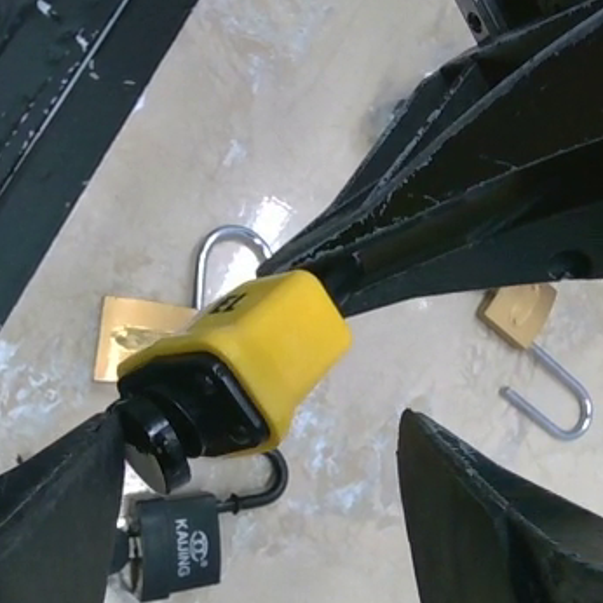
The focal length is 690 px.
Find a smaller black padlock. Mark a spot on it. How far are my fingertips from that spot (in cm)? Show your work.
Where the fingertips would meet: pixel (261, 427), depth ≈ 14.9 cm
Smaller black padlock: pixel (175, 530), depth ≈ 38.1 cm
Forward = object depth - fingertip depth = 38.1 - 14.9 = 23.2 cm
Right of the fingertips ≈ -5.0 cm
Down from the fingertips ≈ 8.5 cm
Distance = √(forward² + right² + down²) = √(23.2² + (-5.0)² + 8.5²) = 25.2 cm
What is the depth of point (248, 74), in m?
0.467
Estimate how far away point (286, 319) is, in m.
0.144
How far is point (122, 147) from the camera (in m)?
0.429
